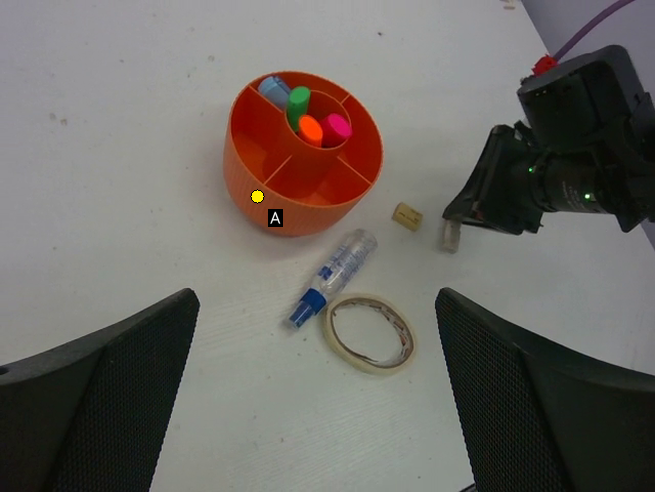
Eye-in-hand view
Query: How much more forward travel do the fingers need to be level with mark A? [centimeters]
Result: 18.9 centimeters.
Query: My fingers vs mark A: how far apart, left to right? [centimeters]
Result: Left by 5.8 centimeters.
